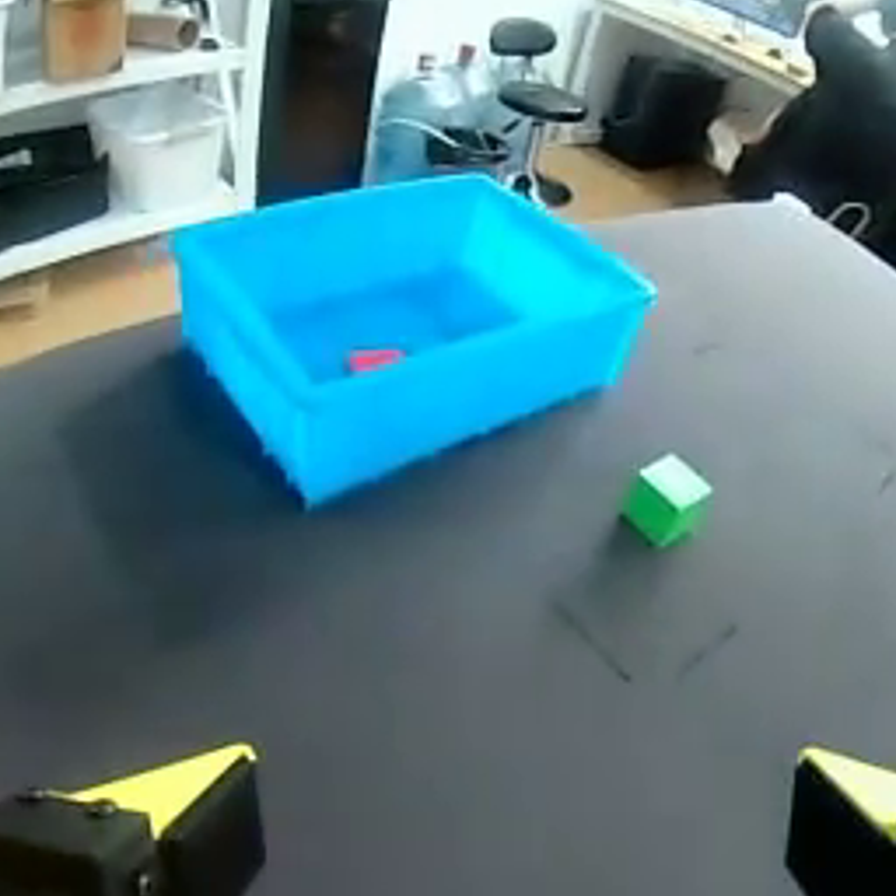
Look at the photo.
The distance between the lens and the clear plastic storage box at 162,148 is 148.3 cm.
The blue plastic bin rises 7.2 cm from the work surface.
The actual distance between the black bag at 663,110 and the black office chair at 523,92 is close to 76.1 cm.
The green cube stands 2.9 cm high.
